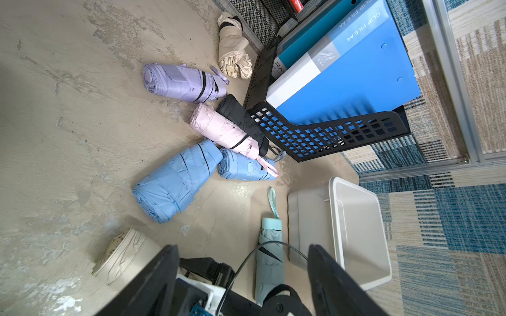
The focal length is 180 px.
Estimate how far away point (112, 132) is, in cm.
27.7
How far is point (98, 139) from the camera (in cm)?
26.4
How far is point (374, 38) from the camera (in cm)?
31.1
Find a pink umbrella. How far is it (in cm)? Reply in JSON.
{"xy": [208, 122], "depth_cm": 33.0}
